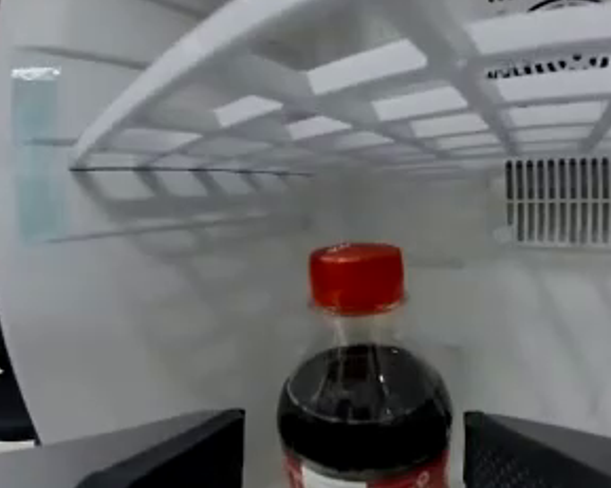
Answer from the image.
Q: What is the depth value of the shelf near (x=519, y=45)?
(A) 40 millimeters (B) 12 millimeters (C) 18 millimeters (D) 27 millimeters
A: A
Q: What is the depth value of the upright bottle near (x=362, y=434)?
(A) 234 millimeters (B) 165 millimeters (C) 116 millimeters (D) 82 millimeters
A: D
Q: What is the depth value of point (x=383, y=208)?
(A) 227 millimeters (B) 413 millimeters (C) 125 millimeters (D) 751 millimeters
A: A
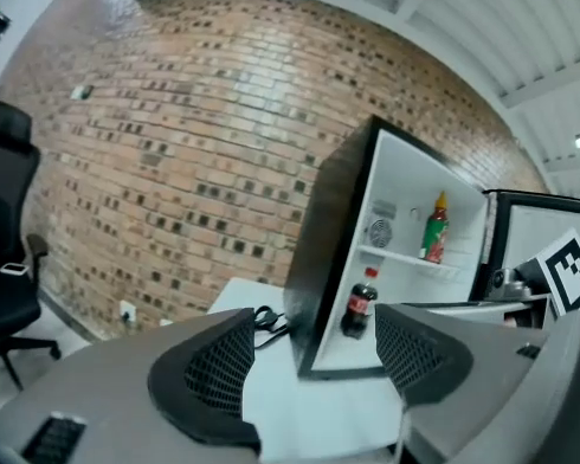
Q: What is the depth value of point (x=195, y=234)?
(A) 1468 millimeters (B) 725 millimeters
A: B
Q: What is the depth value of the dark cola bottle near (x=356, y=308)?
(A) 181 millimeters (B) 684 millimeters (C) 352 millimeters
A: C
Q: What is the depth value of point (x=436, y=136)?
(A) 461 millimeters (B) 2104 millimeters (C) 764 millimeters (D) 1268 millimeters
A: C
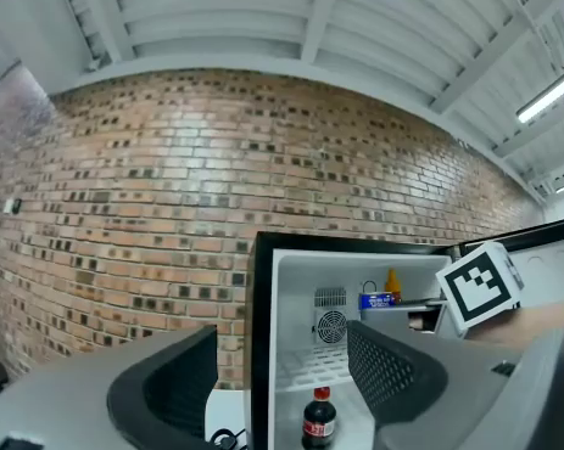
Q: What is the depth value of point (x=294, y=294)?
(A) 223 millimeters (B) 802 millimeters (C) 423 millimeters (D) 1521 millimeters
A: C
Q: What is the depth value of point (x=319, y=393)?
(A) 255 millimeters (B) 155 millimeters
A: A
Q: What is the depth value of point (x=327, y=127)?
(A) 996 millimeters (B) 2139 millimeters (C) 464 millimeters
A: A
